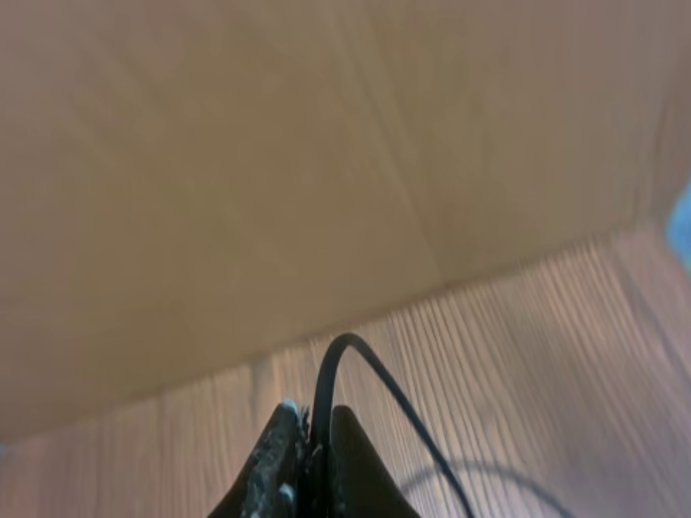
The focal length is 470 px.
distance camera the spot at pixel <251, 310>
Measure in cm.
42.0 centimetres
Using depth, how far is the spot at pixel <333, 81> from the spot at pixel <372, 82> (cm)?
2.0 centimetres
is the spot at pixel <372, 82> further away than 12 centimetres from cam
yes
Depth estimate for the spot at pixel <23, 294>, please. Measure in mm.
323 millimetres
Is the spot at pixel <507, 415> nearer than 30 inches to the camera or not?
yes
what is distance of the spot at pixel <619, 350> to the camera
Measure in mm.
397 millimetres
